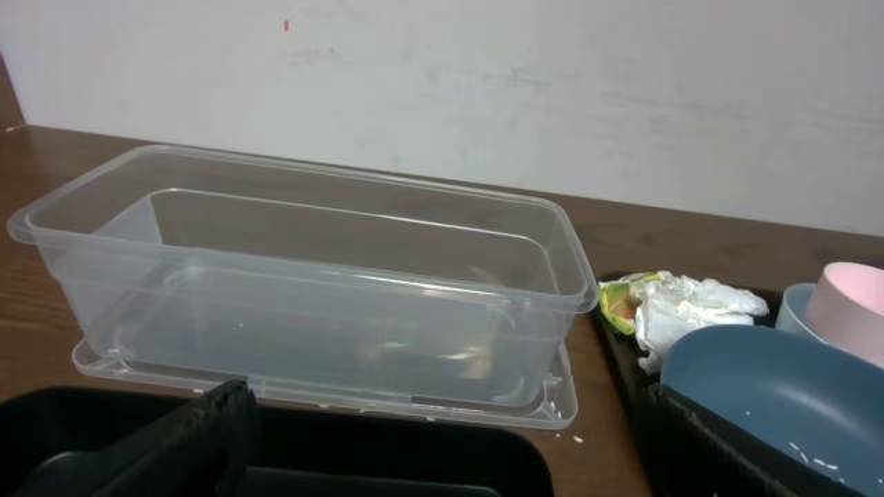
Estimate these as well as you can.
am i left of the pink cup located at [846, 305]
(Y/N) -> Y
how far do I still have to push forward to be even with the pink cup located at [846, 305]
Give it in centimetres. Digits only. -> 19.5
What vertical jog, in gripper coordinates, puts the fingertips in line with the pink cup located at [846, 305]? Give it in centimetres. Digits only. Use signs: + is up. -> -10.1
